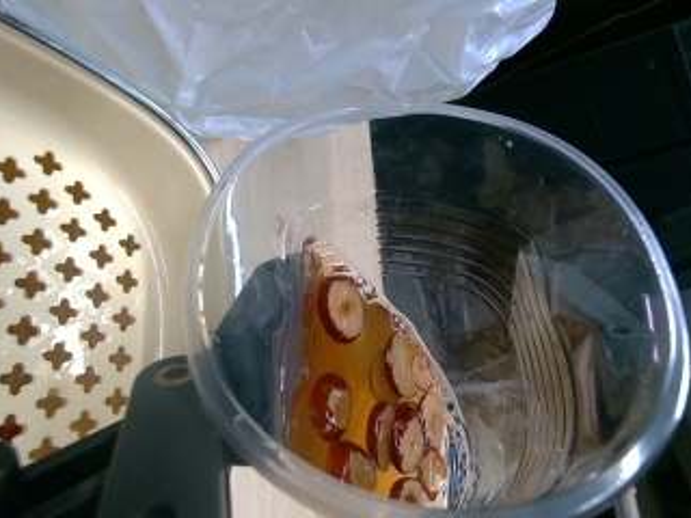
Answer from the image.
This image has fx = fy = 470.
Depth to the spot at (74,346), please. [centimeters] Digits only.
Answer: 13.9
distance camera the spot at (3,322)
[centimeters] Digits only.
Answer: 12.6
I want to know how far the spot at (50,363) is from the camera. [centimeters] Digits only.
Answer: 13.3
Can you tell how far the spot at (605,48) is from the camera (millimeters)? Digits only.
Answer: 1375
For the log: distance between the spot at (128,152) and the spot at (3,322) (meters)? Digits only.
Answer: 0.062
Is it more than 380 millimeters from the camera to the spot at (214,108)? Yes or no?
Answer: No
